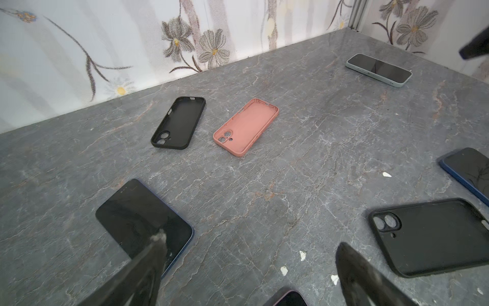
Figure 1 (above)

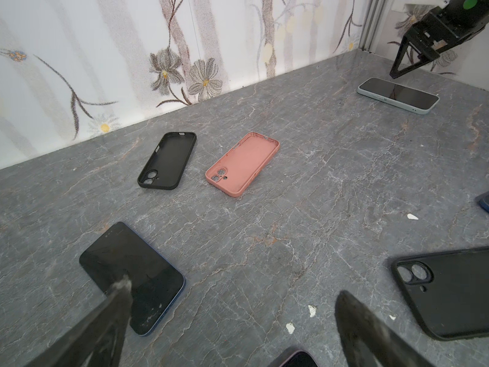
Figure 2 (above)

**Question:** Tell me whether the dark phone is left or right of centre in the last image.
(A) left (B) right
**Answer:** (A)

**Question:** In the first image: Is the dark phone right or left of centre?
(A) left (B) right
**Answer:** (A)

